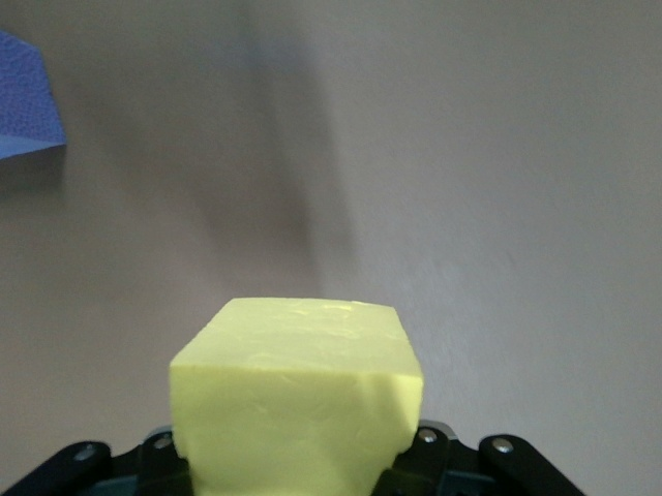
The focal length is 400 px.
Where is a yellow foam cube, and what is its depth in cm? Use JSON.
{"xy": [295, 393], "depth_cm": 10.1}
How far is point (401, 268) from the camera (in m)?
0.262
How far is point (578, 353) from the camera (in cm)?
27.0
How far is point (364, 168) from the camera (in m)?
0.250
